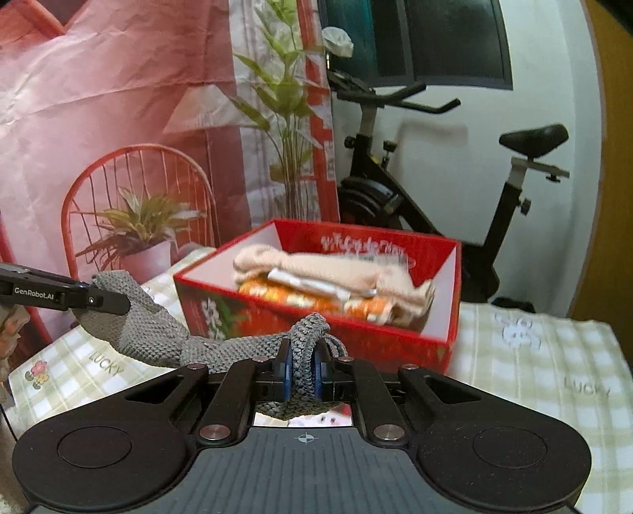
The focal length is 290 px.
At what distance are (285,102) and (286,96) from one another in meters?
0.023

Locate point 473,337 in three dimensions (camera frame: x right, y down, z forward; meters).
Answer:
(0.254, 0.090, 0.378)

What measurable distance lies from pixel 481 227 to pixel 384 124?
2.122 feet

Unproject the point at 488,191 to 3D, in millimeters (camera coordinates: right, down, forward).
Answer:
(769, -349, 1009)

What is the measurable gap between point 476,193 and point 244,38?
1046 mm

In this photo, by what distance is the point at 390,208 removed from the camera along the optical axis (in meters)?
1.056

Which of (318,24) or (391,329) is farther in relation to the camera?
(318,24)

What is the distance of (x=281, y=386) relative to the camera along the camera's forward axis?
91 millimetres

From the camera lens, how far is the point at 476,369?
0.319 metres

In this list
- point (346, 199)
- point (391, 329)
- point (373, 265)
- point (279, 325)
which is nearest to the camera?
point (391, 329)

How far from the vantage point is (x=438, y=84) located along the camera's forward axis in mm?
995

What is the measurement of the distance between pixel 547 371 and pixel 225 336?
42.7 cm

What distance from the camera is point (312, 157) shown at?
963mm

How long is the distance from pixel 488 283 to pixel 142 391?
43.72 inches

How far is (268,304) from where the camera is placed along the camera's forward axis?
0.266 m

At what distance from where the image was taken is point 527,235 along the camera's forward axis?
95.4cm

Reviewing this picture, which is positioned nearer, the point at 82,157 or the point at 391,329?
the point at 391,329

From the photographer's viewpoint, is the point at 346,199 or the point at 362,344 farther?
the point at 346,199

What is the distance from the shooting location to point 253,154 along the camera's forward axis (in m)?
0.802

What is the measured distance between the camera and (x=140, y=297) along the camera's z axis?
25.0 cm

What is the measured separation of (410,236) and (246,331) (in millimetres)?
260

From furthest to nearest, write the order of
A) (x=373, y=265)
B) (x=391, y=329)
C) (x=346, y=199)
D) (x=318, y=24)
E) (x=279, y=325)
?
(x=346, y=199)
(x=318, y=24)
(x=373, y=265)
(x=279, y=325)
(x=391, y=329)

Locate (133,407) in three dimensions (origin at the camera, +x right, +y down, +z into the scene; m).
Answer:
(-0.042, 0.033, 0.060)
